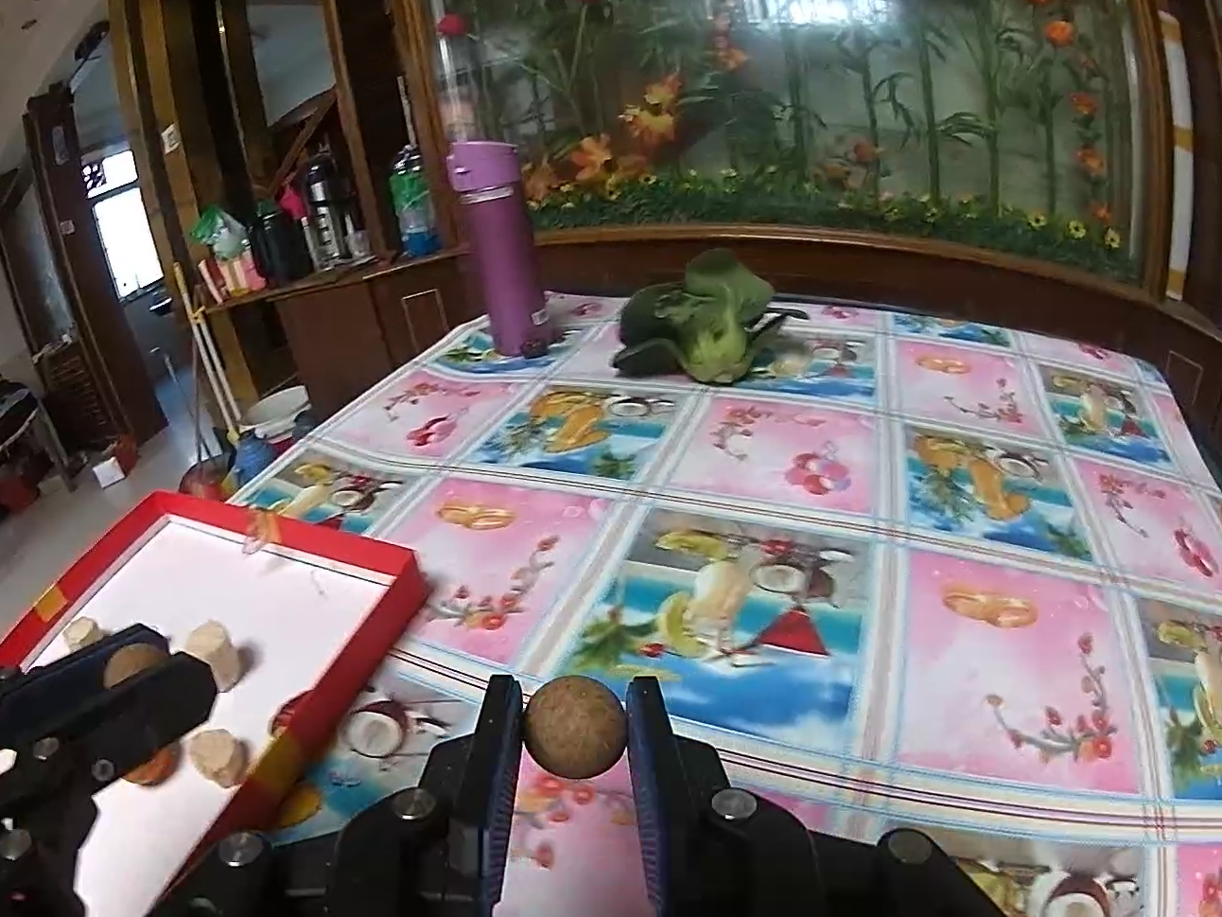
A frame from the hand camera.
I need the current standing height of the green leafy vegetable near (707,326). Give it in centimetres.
approximately 8.7 centimetres

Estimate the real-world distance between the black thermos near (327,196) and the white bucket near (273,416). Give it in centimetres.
approximately 75.6 centimetres

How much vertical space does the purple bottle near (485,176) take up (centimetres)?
approximately 20.3 centimetres

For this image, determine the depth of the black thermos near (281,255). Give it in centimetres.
approximately 143.5 centimetres

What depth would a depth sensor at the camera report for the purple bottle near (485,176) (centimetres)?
approximately 44.8 centimetres

